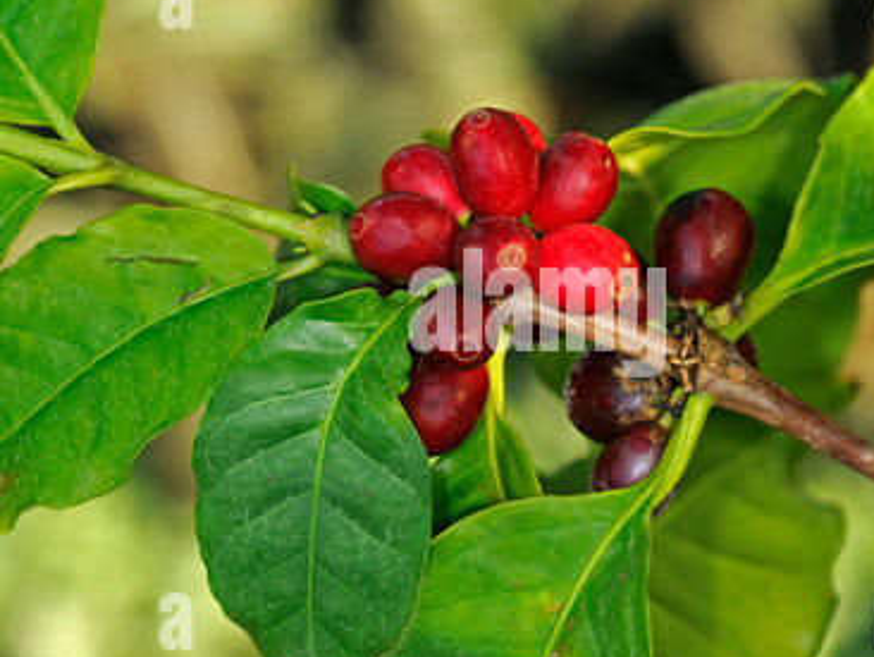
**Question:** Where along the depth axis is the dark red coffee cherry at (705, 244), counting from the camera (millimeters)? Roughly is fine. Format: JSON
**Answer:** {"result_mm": 250}

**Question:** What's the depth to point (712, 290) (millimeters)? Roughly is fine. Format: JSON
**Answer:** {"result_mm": 253}

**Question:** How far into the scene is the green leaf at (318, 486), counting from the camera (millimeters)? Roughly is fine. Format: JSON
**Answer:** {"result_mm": 230}

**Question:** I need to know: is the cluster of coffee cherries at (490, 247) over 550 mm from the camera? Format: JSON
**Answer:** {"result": false}

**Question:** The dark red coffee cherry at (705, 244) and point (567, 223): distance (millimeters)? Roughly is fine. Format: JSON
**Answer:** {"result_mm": 21}

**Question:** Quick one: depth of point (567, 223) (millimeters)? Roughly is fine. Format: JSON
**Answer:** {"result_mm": 245}

